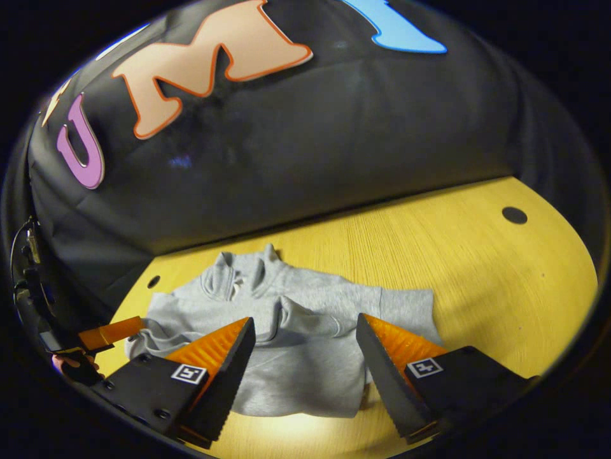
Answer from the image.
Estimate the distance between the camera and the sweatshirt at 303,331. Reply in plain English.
About 17.7 cm.

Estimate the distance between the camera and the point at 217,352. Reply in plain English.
About 8.6 cm.

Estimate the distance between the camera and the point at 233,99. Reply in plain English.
About 26.9 cm.

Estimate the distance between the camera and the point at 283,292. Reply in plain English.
About 25.5 cm.

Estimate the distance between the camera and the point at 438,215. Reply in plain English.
About 30.5 cm.

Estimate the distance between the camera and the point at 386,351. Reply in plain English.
About 8.5 cm.

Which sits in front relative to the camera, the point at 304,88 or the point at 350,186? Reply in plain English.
Going with the point at 304,88.

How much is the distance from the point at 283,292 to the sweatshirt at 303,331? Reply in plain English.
Best guess: 8.6 cm.

